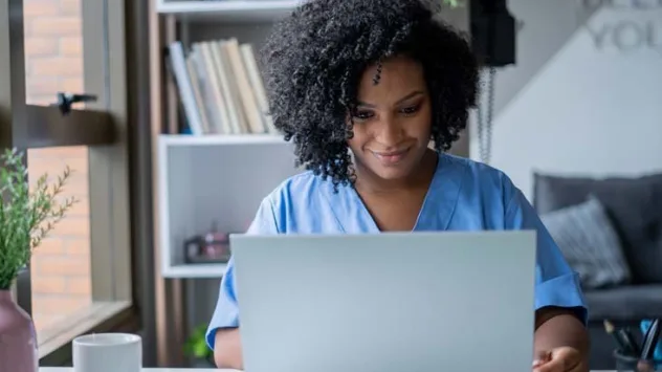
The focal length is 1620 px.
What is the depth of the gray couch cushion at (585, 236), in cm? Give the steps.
Edges: (569, 206), (612, 286)
Actual span ≈ 28.3 cm
Apparent span = sqrt((612 - 569)^2 + (286 - 206)^2) = 91 px
Depth = focal length * actual span / apparent span = 1620 * 28.3 / 91 = 503.8 cm
